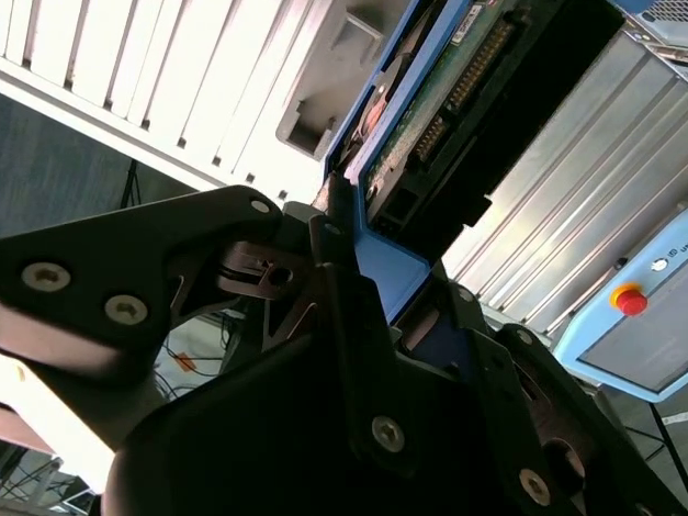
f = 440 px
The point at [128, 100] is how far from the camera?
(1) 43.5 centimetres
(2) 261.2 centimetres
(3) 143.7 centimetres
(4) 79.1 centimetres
(1) 43.5 centimetres
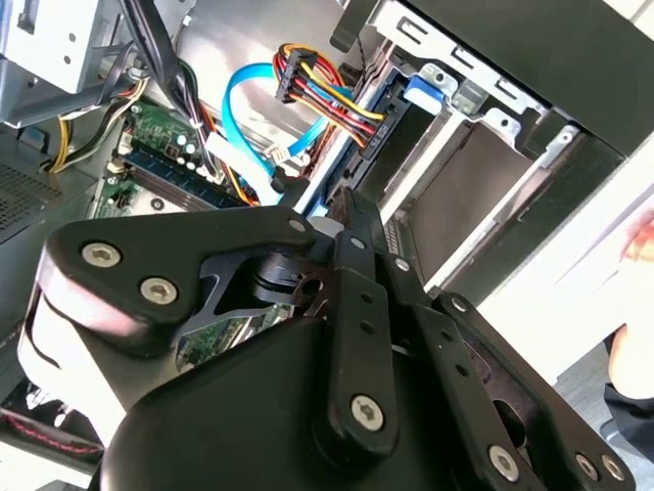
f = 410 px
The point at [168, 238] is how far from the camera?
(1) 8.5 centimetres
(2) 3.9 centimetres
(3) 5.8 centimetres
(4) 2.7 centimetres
(1) 8.5 centimetres
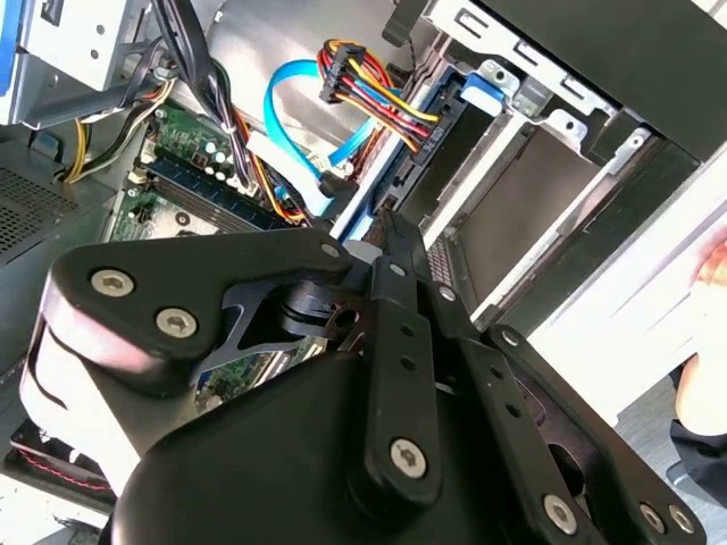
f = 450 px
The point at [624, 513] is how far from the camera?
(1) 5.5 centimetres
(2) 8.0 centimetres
(2) 8.0 centimetres
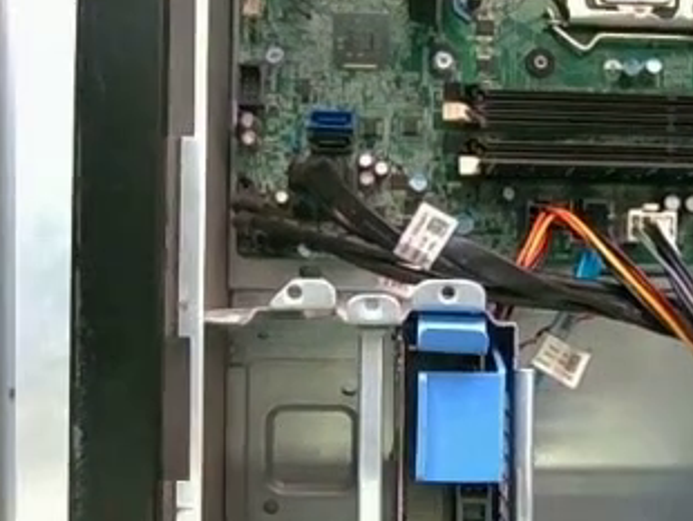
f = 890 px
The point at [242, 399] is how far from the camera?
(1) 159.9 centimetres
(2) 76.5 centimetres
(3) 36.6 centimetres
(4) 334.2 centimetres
(3) 36.6 centimetres
